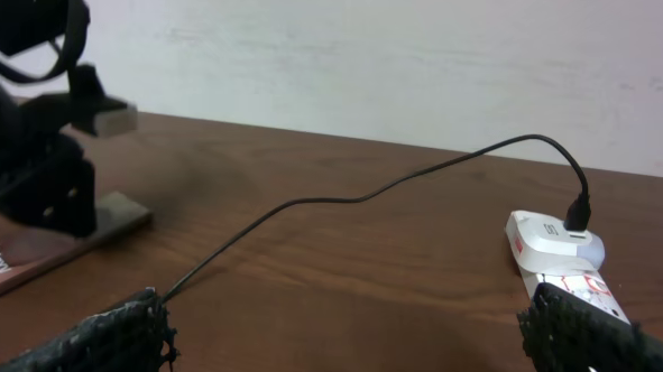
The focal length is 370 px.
How far is point column 592, row 366 from where the picture was taken? 7.1 centimetres
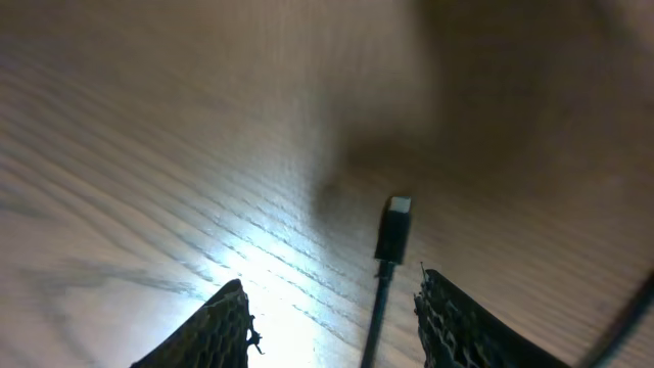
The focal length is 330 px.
How far is point column 497, row 308 from where the picture was taken? 15.3 centimetres
